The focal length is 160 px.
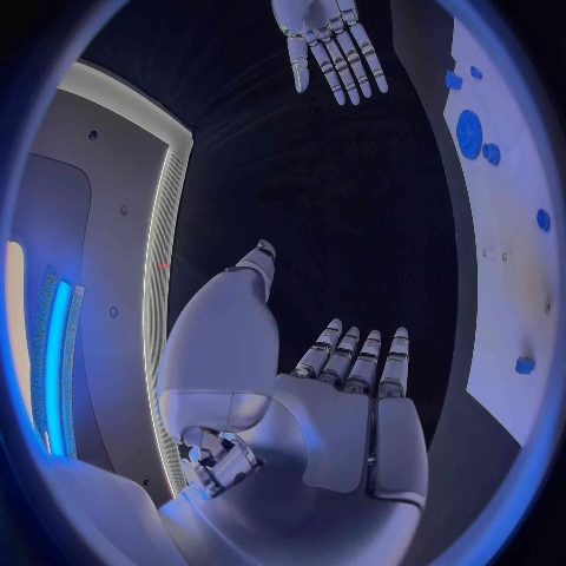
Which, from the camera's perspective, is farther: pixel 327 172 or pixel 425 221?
pixel 327 172

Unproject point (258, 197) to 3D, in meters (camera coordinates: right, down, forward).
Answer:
(-0.138, -0.361, 0.793)

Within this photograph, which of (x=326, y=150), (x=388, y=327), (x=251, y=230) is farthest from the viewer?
(x=251, y=230)

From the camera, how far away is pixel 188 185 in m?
1.164

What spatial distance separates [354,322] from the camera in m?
0.565

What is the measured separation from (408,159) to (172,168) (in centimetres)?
170.1

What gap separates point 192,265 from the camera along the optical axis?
104.8 cm

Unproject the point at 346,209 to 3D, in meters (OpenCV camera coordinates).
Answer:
(0.241, -0.237, 0.589)

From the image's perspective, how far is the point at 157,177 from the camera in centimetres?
102.2

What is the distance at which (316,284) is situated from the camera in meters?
0.636

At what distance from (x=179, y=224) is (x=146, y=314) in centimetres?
68.0

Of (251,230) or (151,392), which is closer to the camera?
(251,230)

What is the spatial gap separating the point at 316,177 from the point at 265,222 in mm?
293

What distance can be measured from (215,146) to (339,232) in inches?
43.78

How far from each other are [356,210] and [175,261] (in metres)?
1.362

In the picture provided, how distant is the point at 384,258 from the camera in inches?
20.35

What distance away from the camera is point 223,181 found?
3.081 feet

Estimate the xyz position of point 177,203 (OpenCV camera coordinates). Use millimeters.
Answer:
(-963, -577, 1191)

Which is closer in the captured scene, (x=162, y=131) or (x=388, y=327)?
(x=388, y=327)

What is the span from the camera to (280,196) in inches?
28.92

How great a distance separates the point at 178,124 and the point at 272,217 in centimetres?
141.1

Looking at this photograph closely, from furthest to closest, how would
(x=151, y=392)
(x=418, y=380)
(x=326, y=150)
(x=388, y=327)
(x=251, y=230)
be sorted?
(x=151, y=392) → (x=251, y=230) → (x=326, y=150) → (x=388, y=327) → (x=418, y=380)

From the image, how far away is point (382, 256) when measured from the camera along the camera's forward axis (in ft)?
1.710
